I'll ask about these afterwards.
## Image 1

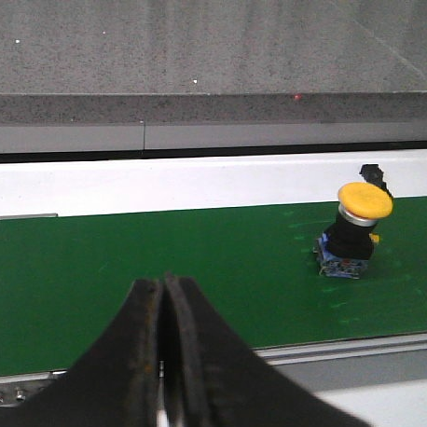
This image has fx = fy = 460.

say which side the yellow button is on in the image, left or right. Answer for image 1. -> right
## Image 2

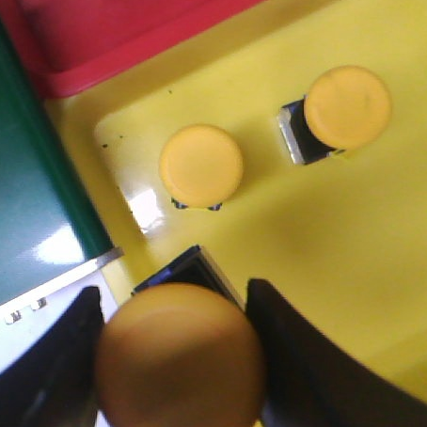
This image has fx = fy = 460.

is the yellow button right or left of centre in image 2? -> right
